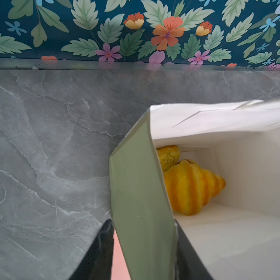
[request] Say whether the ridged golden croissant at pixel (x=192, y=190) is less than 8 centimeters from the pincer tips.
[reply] No
